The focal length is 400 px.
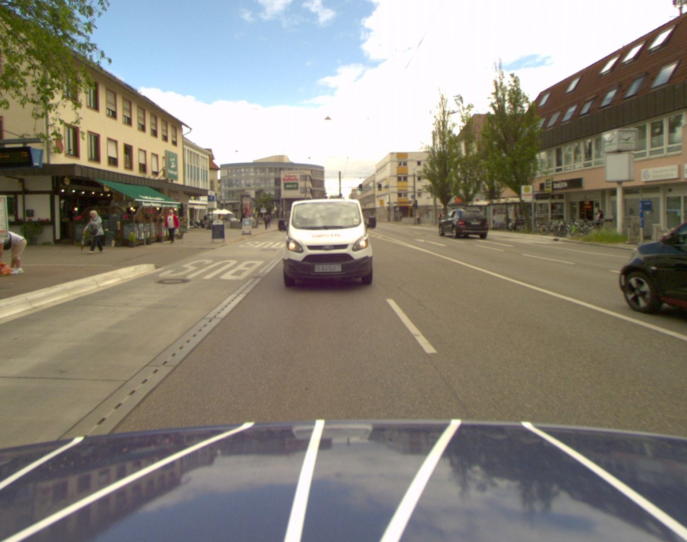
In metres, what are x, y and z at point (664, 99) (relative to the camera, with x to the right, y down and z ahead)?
(18.55, -10.03, 23.33)

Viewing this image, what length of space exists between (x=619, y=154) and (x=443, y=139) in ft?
104

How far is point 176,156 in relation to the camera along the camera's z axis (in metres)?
28.4

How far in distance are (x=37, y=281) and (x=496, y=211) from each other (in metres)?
34.2

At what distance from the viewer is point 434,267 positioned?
39.5 ft

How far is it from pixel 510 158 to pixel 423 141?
22833mm

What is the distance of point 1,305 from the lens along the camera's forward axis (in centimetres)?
681

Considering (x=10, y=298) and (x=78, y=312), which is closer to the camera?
(x=78, y=312)

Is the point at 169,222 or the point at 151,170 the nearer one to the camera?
the point at 169,222

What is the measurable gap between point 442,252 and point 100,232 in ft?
44.7

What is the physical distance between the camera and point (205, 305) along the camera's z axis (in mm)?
7720

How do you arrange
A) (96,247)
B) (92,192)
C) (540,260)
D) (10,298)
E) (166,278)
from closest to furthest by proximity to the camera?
(10,298), (166,278), (540,260), (96,247), (92,192)

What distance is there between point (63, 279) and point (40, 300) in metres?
3.82

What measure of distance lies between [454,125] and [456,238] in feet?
101

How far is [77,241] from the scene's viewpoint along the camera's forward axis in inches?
705

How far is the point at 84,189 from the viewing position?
66.0ft

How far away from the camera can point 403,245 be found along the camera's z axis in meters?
19.7

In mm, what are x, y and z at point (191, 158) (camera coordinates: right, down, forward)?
(-17829, -13170, 44865)

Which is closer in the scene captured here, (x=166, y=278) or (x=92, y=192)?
(x=166, y=278)

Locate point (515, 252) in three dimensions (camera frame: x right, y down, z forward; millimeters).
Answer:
(6803, -837, 16518)

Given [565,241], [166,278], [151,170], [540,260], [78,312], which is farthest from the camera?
[151,170]

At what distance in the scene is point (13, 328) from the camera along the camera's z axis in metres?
5.92

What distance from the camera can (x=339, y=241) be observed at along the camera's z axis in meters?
8.93
